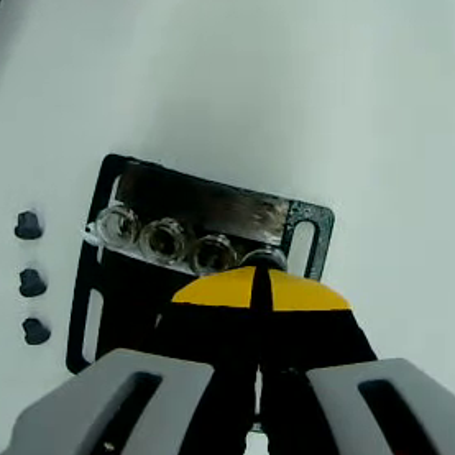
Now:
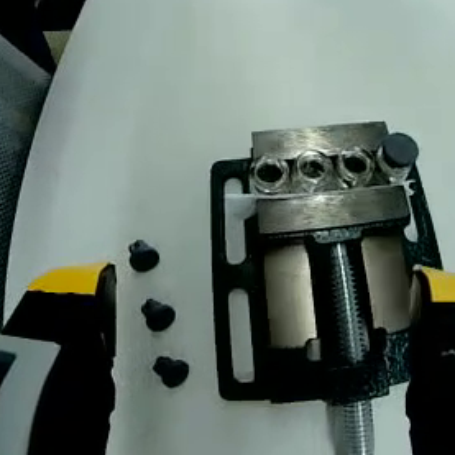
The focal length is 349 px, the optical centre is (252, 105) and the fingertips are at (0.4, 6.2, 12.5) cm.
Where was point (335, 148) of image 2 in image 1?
[203, 224]
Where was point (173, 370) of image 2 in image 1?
[38, 333]
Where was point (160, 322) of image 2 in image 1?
[32, 291]
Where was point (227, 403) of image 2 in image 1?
[72, 371]
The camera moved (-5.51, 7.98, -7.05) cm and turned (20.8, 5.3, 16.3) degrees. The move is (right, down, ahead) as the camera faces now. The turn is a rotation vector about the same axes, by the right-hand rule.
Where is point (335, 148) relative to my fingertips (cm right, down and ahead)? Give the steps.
Match in image 1: (203, 224)
Lens distortion: small
With the camera's turn undone = (203, 224) rotated by (-20.8, -5.3, -16.3) degrees = (220, 414)
Shift in y = 414 − 148 = 266 px
Pixels from centre = 414 − 105 = 309 px
Depth = (focal length × move down − pixels from centre × move ahead) ÷ shift = (349 × 7.98 − 309 × (-7.05)) ÷ 266 = (2785.02 − (-2178.45)) ÷ 266 = 4963.47 ÷ 266 = 18.7 cm
Right of the camera ≈ 4.6 cm
Down from the camera ≈ 2.4 cm
Offset = (right, down, depth) − fingertips = (4.6, 2.4, 18.7) − (0.4, 6.2, 12.5) = (4.2, -3.8, 6.2) cm
If I closed now, would that point be between the fingertips? no
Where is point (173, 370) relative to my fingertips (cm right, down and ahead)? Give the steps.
Match in image 1: (38, 333)
Lens distortion: too large to triangulate
Depth by eye ≈ 14.6 cm
Right of the camera ≈ -4.3 cm
Down from the camera ≈ 14.4 cm
Offset = (right, down, depth) − fingertips = (-4.3, 14.4, 14.6) − (0.4, 6.2, 12.5) = (-4.7, 8.2, 2.1) cm
If I closed now, would that point be between the fingertips? no
